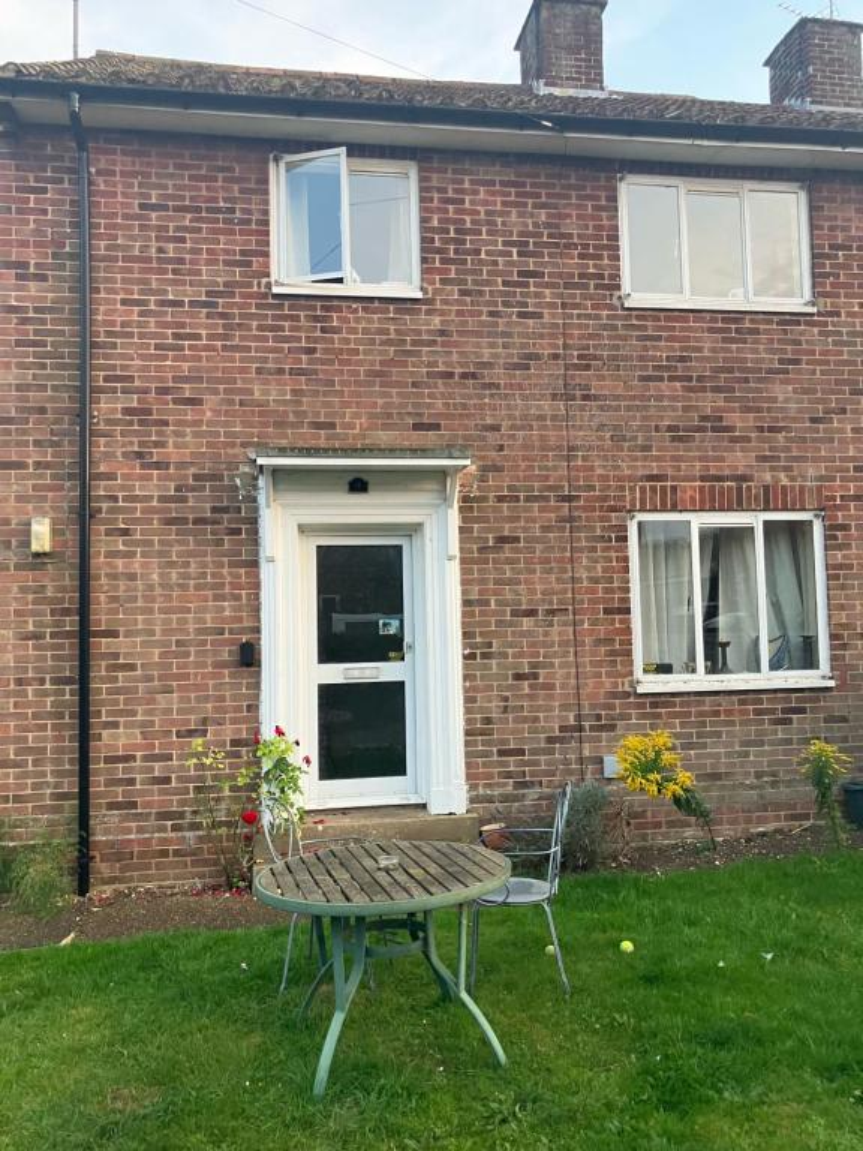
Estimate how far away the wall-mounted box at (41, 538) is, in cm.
647.3
